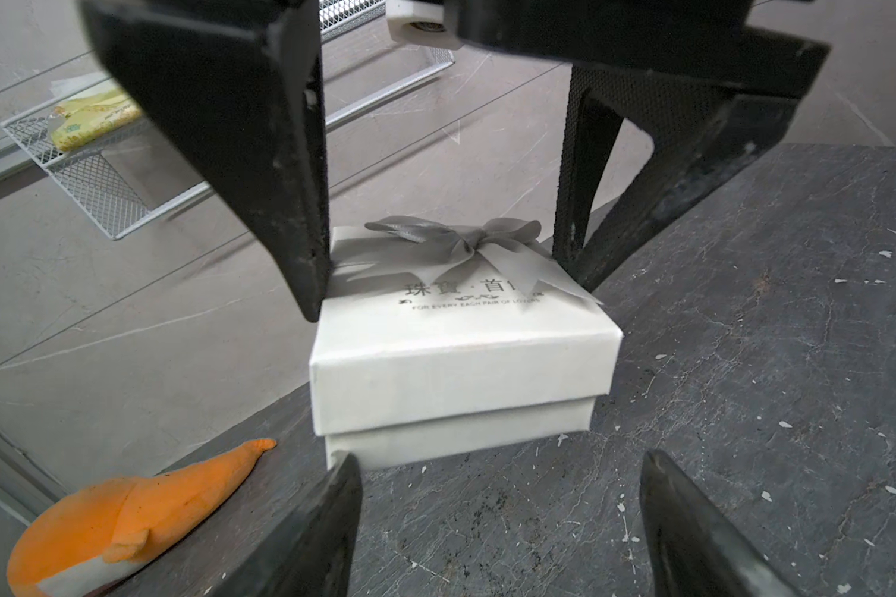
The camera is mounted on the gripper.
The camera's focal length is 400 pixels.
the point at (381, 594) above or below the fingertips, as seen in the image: below
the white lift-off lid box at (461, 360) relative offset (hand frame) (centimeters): left: 0.9, up: 2.6, forward: 0.9
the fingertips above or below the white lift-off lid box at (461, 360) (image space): below
